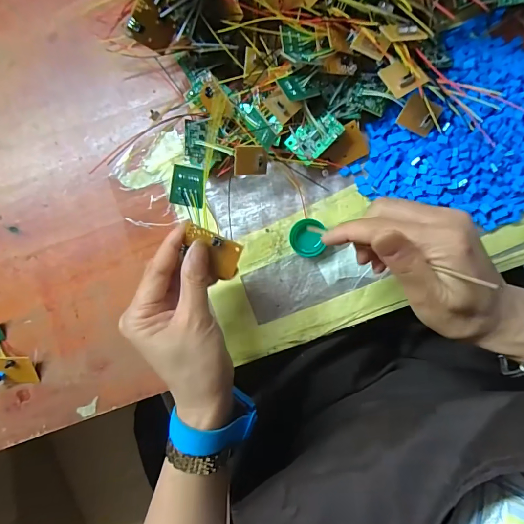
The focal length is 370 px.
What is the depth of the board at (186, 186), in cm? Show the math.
Endpoints: (187, 165), (187, 207)
Physical size: about 3.0 cm
Apparent size = 207 - 165 = 42 px
Depth = focal length * physical size / apparent size = 370 * 3.0 / 42 = 26.4 cm
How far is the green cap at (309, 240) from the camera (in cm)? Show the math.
Endpoints: (307, 218), (307, 257)
Physical size: about 3.4 cm
Apparent size = 257 - 218 = 39 px
Depth = focal length * physical size / apparent size = 370 * 3.4 / 39 = 32.3 cm
